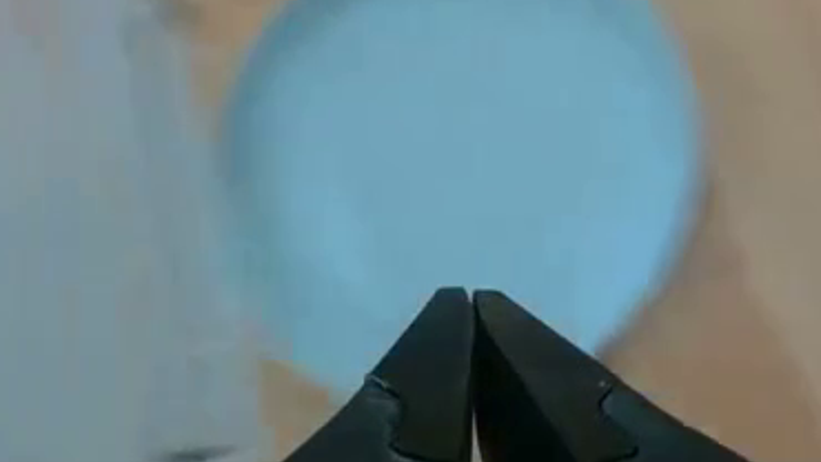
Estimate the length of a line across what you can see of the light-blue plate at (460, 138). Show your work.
Real size ≈ 18.8 cm
Opposite edges: (230, 187), (698, 108)
Apparent size = sqrt((698 - 230)^2 + (187 - 108)^2) = 475 px
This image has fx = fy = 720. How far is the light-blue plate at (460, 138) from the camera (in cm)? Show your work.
Depth = focal length * real size / apparent size = 720 * 18.8 / 475 = 28.5 cm
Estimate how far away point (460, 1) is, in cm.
29.6
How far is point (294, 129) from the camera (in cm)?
30.5
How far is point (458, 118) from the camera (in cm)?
28.5
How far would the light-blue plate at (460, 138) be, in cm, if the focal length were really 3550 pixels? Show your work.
Depth = focal length * real size / apparent size = 3550 * 18.8 / 475 = 140.5 cm
